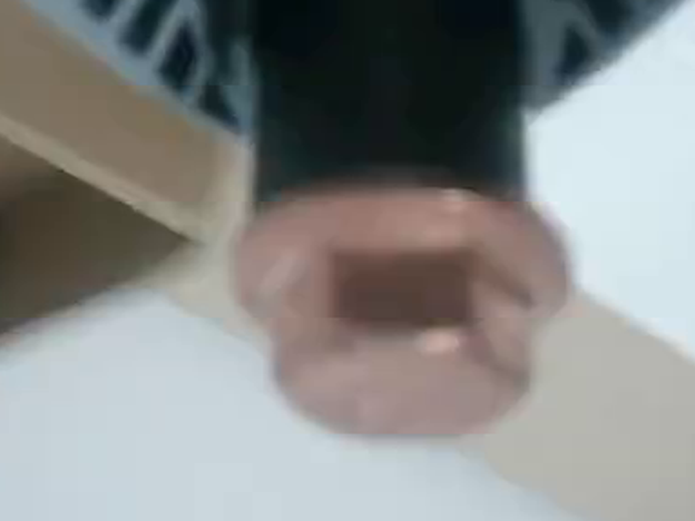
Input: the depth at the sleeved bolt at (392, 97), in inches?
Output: 4.9 inches
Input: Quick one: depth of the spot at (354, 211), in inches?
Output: 4.6 inches
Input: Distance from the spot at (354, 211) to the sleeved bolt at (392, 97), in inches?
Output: 0.8 inches
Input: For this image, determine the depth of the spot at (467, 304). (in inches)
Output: 4.3 inches
